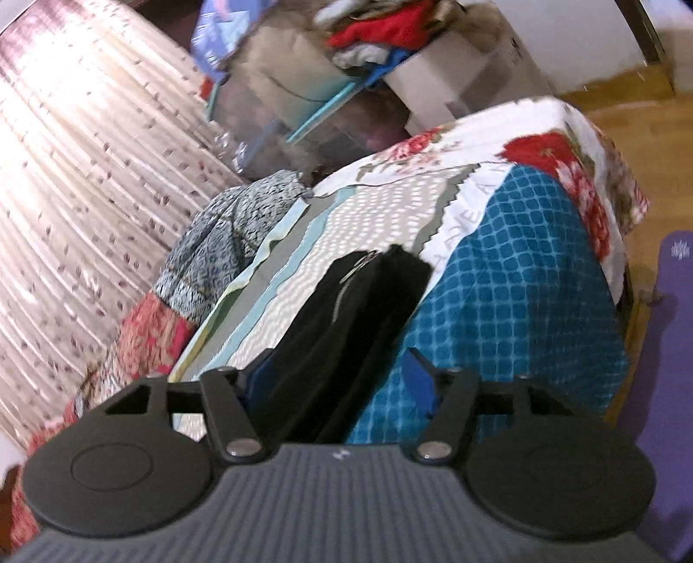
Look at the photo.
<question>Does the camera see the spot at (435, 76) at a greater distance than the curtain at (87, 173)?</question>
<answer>No</answer>
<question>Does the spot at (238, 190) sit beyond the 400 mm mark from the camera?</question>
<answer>Yes</answer>
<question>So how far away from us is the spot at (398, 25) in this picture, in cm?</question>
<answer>38.8 cm</answer>
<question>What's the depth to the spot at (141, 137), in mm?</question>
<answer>1145 mm</answer>
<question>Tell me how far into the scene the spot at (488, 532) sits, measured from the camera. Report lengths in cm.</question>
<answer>3.2 cm</answer>
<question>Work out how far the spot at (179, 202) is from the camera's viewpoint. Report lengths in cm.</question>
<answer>124.6 cm</answer>
